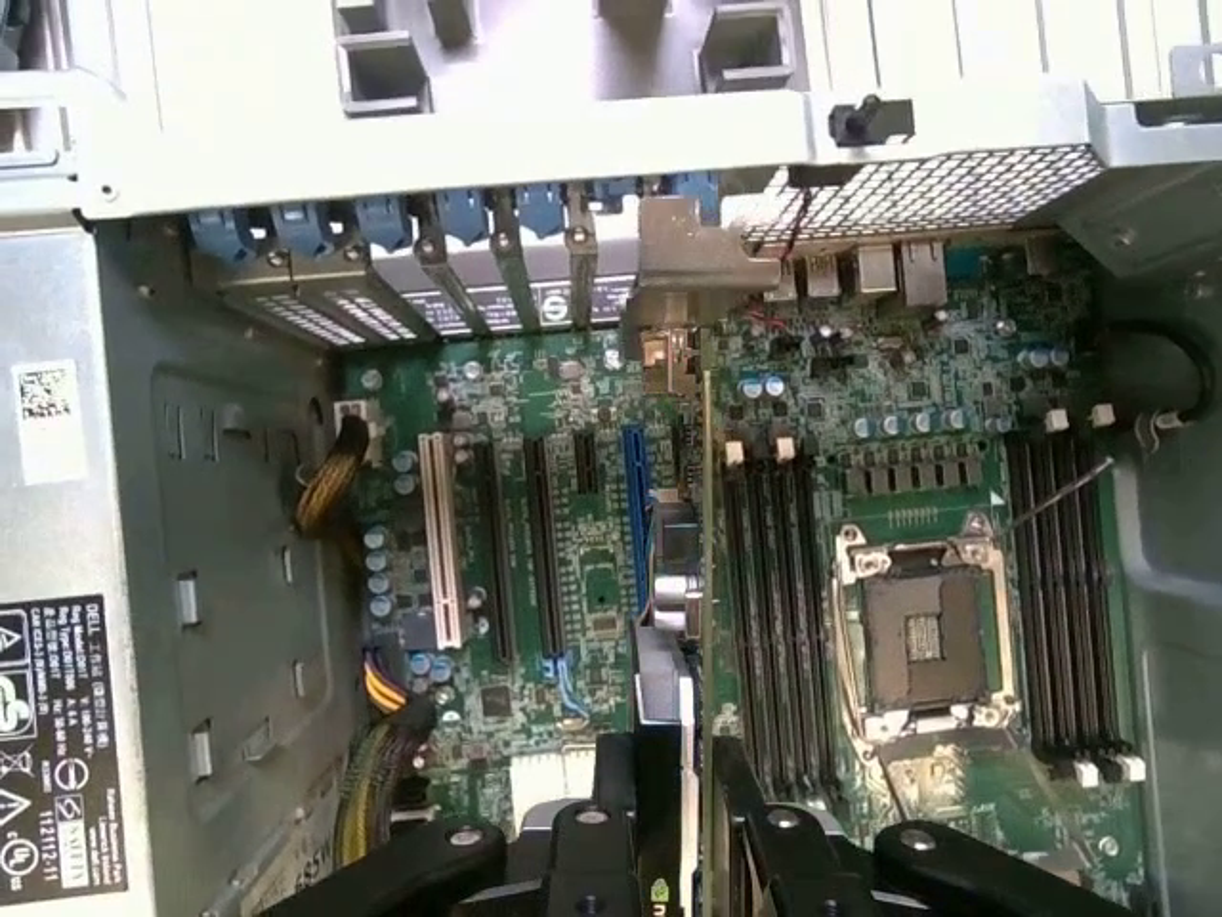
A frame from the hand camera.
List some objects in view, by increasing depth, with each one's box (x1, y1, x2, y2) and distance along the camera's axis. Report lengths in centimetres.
- black yellow cable bundle: [334, 697, 435, 867], 23.3 cm
- black yellow cable bundle: [294, 415, 370, 539], 24.3 cm
- black yellow cable bundle: [363, 651, 407, 714], 27.3 cm
- black memory slot: [472, 441, 517, 663], 30.3 cm
- black memory slot: [523, 437, 565, 657], 30.4 cm
- black memory slot: [573, 430, 600, 495], 30.6 cm
- blue expansion slot: [622, 426, 651, 613], 31.0 cm
- green motherboard: [344, 248, 1146, 902], 31.3 cm
- black memory slot: [747, 462, 796, 797], 31.3 cm
- black memory slot: [771, 462, 819, 793], 31.3 cm
- black memory slot: [724, 468, 771, 781], 31.3 cm
- black memory slot: [792, 458, 840, 799], 31.3 cm
- black memory slot: [1075, 439, 1127, 751], 31.8 cm
- black memory slot: [1006, 437, 1058, 760], 31.9 cm
- CPU socket: [832, 512, 1018, 743], 31.9 cm
- black memory slot: [1050, 437, 1100, 749], 32.0 cm

